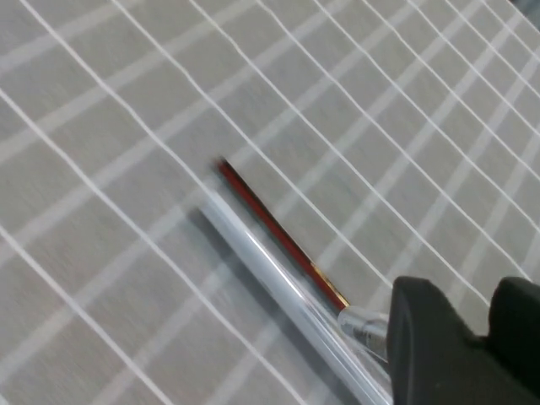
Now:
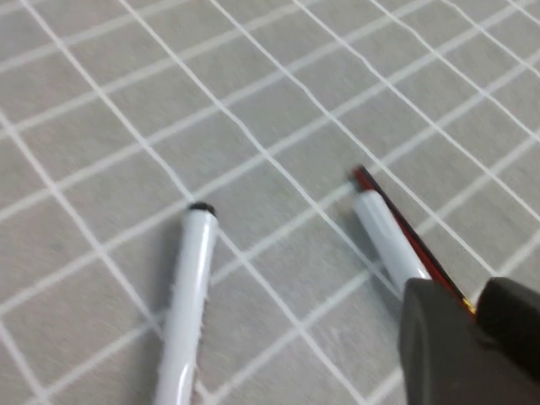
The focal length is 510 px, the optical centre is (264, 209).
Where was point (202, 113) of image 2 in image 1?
[89, 96]
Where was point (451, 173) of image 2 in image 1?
[307, 150]
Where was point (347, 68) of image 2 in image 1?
[219, 51]
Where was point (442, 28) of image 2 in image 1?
[297, 11]
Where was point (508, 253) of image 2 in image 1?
[347, 215]
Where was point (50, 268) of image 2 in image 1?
out of view
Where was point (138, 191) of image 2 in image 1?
[37, 179]
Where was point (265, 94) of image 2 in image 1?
[147, 76]
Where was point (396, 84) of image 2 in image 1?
[262, 69]
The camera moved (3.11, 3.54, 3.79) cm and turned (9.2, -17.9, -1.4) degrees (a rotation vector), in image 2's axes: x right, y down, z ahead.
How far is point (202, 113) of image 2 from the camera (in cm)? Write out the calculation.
Same point in image 1: (89, 96)
Lens distortion: small
Without the rotation = (89, 96) rotated by (-9.2, 17.9, 1.4) degrees = (259, 182)
Disparity in y = 182 − 113 = 69 px
Pixels from centre = 182 − 209 = -27 px
Depth = (focal length × move down − pixels from centre × move ahead) ÷ disparity = (510 × 3.54 − (-27) × 3.79) ÷ 69 = (1805.4 − (-102.33)) ÷ 69 = 1907.73 ÷ 69 = 27.6 cm
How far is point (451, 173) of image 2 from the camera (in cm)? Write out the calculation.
Same point in image 1: (307, 150)
Lens distortion: small
Without the rotation = (307, 150) rotated by (-9.2, 17.9, 1.4) degrees = (478, 235)
Disparity in y = 235 − 173 = 62 px
Pixels from centre = 235 − 209 = 26 px
Depth = (focal length × move down − pixels from centre × move ahead) ÷ disparity = (510 × 3.54 − 26 × 3.79) ÷ 62 = (1805.4 − 98.54) ÷ 62 = 1706.86 ÷ 62 = 27.5 cm
